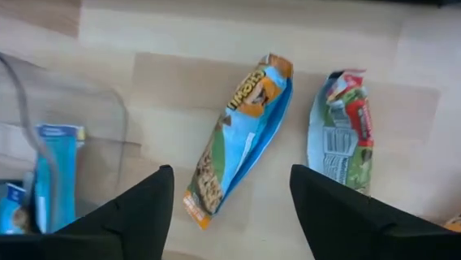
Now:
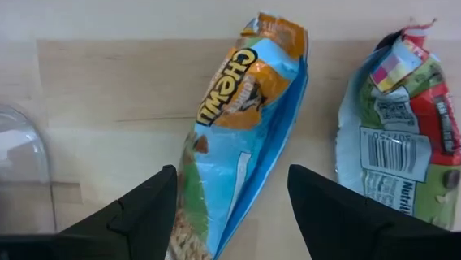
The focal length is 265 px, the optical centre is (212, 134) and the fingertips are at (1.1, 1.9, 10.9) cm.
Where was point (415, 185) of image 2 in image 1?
[348, 159]
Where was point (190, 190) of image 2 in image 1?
[216, 148]
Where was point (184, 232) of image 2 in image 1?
[208, 175]
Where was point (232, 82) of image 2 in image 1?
[250, 86]
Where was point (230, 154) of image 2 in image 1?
[244, 130]
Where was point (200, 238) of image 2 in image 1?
[218, 179]
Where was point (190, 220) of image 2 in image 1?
[213, 167]
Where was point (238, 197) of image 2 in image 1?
[244, 160]
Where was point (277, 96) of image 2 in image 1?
[274, 98]
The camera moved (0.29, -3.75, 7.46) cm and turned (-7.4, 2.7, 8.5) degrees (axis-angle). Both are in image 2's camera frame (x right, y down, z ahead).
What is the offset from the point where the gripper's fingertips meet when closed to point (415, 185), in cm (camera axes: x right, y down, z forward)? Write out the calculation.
In image 1: (348, 159)
Lens distortion: small
Corrected for the turn = (348, 159) rotated by (7.4, -2.7, -8.5) degrees = (332, 106)
Disparity in x = 332 - 415 = -83 px
Pixels from centre = 332 - 212 = 120 px
Depth = (focal length · move right - pixels from centre · move ahead) / disparity = (265 · 0.29 - 120 · 7.46) / (-83) = (76.85 - 895.2) / (-83) = -818.35 / (-83) = 9.9 cm
Right of the camera = (x - centre x) · depth / focal length = (415 - 212) · 9.9 / 265 = 7.6 cm
Down from the camera = (y - centre y) · depth / focal length = (185 - 134) · 9.9 / 265 = 1.9 cm
From the fingertips = (right, down, depth) - fingertips = (7.6, 1.9, 9.9) - (1.1, 1.9, 10.9) = (6.5, 0.0, -1.0) cm
If I closed now, would that point be between the fingertips? no
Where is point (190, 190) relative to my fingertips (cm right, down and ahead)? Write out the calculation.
In image 1: (216, 148)
Lens distortion: small
Corrected for the turn = (216, 148) rotated by (7.4, -2.7, -8.5) degrees = (203, 114)
Disparity in y = 114 - 190 = -76 px
Pixels from centre = 114 - 134 = -20 px
Depth = (focal length · move down - pixels from centre · move ahead) / disparity = (265 · (-3.75) - (-20) · 7.46) / (-76) = (-993.75 - (-149.2)) / (-76) = -844.55 / (-76) = 11.1 cm
Right of the camera = (x - centre x) · depth / focal length = (190 - 212) · 11.1 / 265 = -0.9 cm
Down from the camera = (y - centre y) · depth / focal length = (190 - 134) · 11.1 / 265 = 2.3 cm
From the fingertips = (right, down, depth) - fingertips = (-0.9, 2.3, 11.1) - (1.1, 1.9, 10.9) = (-2.0, 0.4, 0.2) cm
If I closed now, would that point be between the fingertips? maybe
